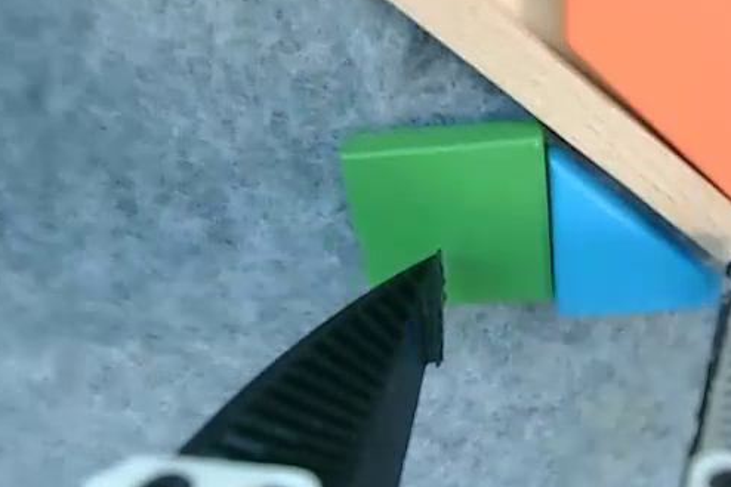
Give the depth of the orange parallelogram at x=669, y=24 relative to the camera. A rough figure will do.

103 millimetres

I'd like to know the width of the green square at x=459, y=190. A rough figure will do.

35 millimetres

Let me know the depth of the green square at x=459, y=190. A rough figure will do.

116 millimetres

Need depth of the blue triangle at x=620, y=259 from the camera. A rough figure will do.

124 millimetres

